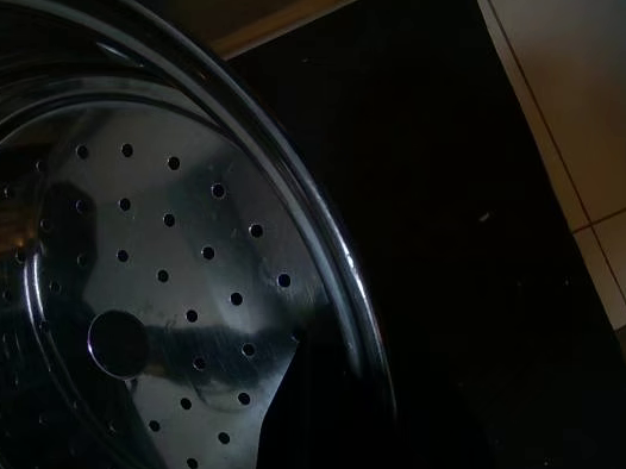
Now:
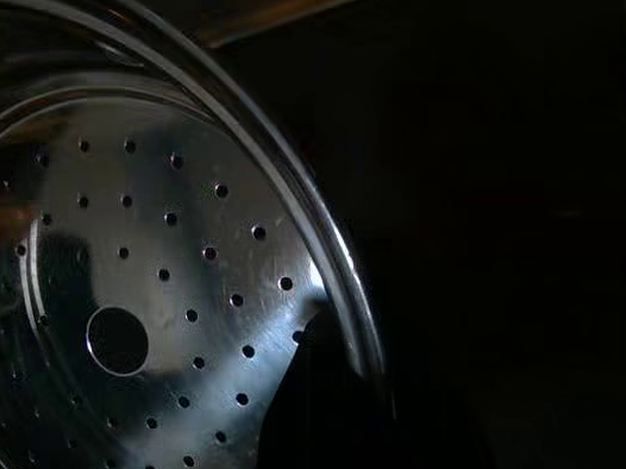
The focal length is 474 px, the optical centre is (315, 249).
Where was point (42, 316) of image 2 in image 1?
moved
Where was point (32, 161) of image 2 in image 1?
moved
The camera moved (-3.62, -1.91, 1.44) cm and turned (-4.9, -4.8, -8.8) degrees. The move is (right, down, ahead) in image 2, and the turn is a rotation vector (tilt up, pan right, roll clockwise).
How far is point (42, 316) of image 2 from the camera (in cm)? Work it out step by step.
Match in image 1: it moved, so can't triangulate
Depth by eye ≈ 18.7 cm
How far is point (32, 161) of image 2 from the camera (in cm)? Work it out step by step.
Match in image 1: it moved, so can't triangulate
Depth by eye ≈ 17.6 cm
